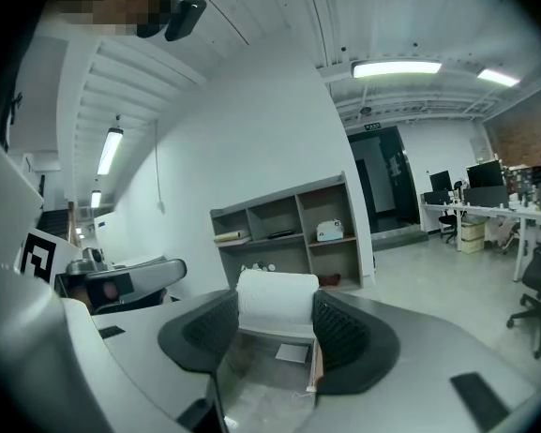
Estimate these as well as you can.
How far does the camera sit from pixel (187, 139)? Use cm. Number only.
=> 113.4
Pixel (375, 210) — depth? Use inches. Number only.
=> 115.4
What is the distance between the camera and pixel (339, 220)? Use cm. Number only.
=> 70.7
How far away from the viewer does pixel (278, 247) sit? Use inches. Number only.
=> 34.7
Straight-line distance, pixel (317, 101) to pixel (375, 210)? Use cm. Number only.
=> 325.3
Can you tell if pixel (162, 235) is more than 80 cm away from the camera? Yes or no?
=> yes
